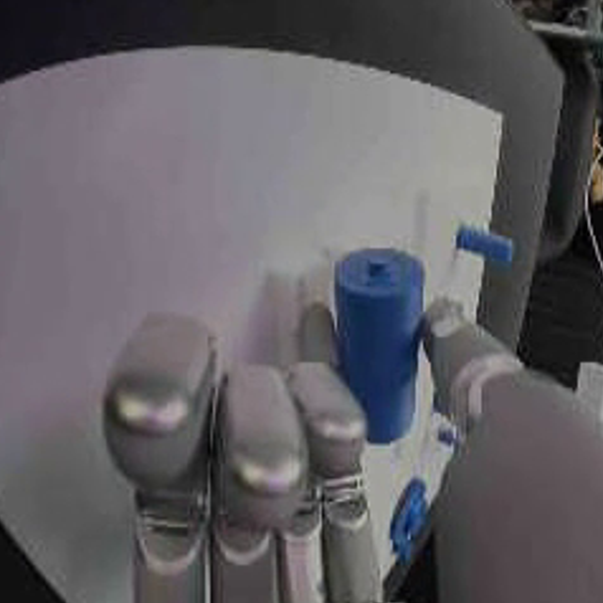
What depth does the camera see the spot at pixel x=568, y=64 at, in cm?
89.4 cm

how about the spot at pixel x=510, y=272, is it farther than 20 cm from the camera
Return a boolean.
True

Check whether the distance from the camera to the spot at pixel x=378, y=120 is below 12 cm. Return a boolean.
False

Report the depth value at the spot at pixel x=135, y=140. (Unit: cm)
8.9 cm

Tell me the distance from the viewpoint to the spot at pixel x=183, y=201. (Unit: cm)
10.3 cm

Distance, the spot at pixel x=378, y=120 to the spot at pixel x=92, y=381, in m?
0.141 m

